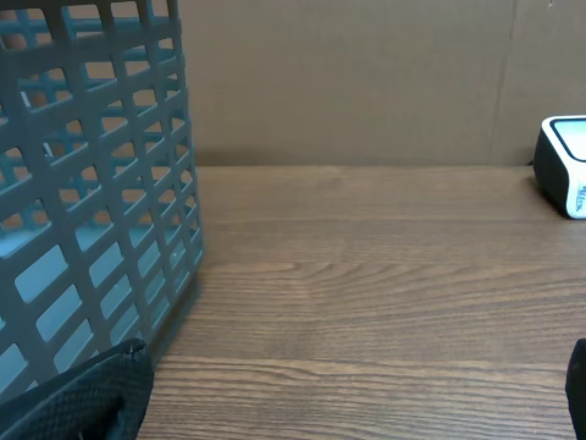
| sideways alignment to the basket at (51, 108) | 0.124 m to the left. |
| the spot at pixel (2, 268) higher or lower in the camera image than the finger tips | Higher. |
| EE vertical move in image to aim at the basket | Up. |
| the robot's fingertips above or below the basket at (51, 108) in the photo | Below. |
